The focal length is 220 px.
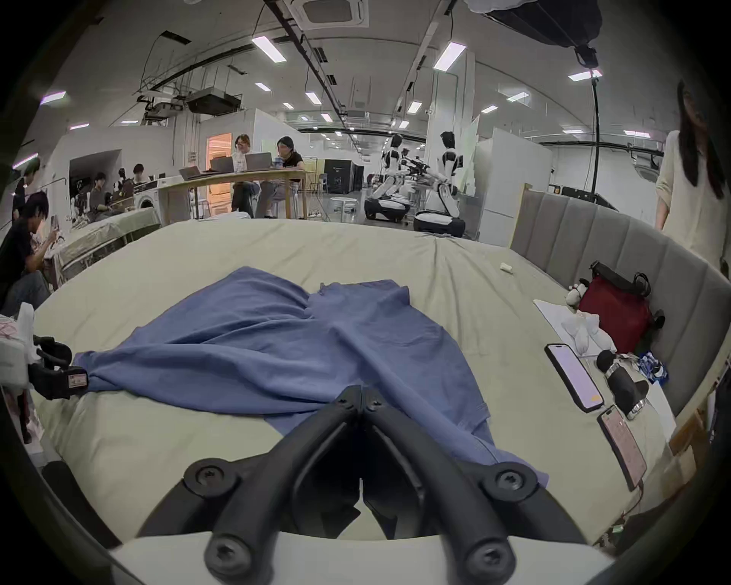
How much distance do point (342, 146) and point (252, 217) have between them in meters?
6.890

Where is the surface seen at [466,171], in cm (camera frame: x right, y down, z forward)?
(161.7, -193.1, 287.7)

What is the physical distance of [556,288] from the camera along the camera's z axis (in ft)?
1.905

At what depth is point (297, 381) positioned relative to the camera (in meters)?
0.221

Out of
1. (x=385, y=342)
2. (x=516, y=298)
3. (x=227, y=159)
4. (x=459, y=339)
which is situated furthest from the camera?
(x=227, y=159)

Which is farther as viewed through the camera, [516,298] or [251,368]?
[516,298]

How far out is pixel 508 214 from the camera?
2523 millimetres

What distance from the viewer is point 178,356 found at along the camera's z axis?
19.2 centimetres

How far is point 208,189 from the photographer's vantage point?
550.4cm

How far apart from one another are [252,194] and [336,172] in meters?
5.739

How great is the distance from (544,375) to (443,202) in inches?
114.53

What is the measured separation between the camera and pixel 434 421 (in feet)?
0.570

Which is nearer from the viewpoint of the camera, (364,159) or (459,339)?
(459,339)

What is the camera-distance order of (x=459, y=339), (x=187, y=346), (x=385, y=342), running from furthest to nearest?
(x=459, y=339) > (x=385, y=342) > (x=187, y=346)

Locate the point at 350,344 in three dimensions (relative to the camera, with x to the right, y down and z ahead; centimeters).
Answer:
(-1.9, 6.6, 27.0)

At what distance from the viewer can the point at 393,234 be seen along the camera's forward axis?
0.897 metres

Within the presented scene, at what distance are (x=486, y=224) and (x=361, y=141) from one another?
6.867 metres

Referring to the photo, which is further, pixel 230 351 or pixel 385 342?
pixel 385 342

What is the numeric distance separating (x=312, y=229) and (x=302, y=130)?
30.075 ft

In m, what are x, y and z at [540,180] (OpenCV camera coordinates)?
(2.501, -1.607, 2.148)

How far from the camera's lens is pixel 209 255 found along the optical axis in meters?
0.530

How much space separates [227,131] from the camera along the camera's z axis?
4.736 metres
